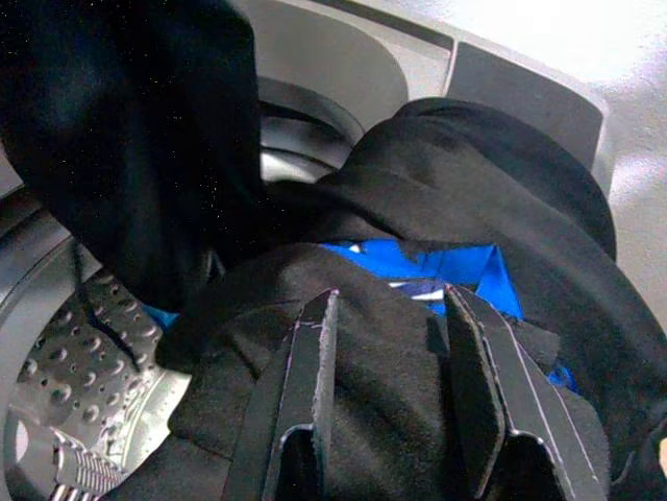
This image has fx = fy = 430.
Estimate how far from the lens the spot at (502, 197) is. Somewhere near 17 cm.
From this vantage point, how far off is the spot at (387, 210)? Looks like 15 cm.
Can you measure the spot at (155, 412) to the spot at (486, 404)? Straight line: 62 cm.
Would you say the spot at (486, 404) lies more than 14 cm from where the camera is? No
